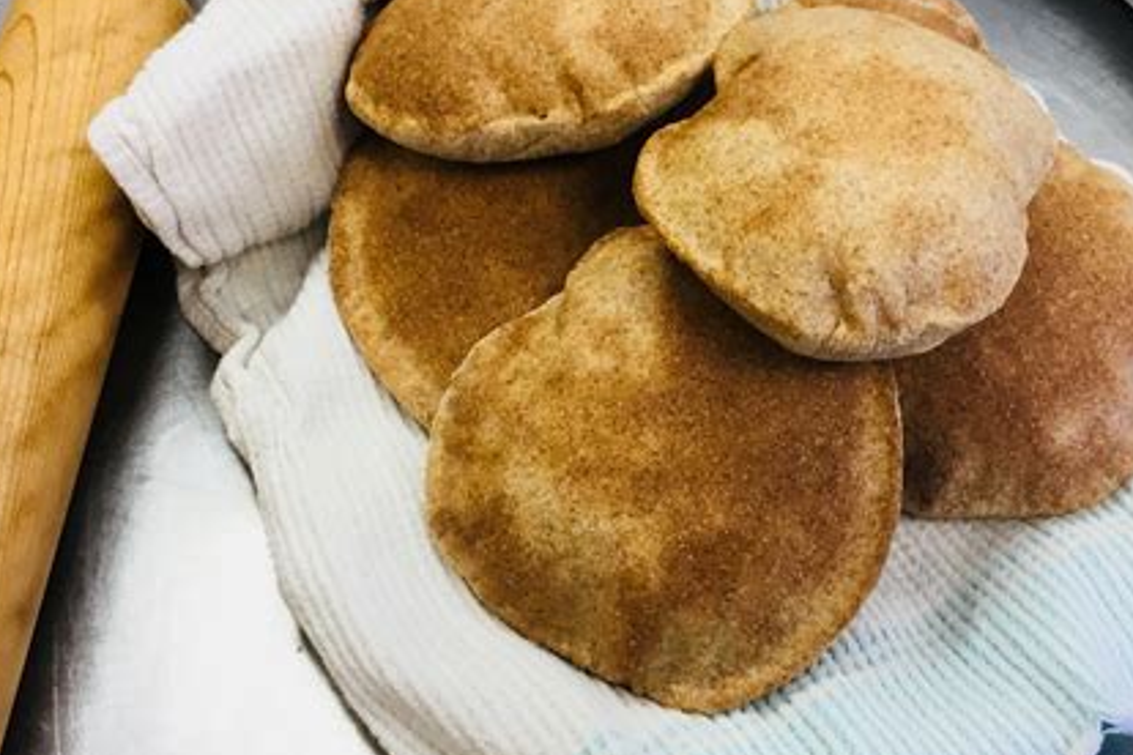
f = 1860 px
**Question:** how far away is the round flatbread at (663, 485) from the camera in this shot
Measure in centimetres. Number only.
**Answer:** 63

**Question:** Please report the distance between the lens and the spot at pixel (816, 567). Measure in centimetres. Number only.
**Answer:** 64

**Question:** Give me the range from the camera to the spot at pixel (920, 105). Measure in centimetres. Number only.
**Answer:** 64

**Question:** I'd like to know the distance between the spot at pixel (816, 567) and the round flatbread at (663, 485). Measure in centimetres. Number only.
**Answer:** 6

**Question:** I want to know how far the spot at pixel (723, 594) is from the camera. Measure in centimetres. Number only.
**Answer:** 62

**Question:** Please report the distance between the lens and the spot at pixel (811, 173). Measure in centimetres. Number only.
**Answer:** 62

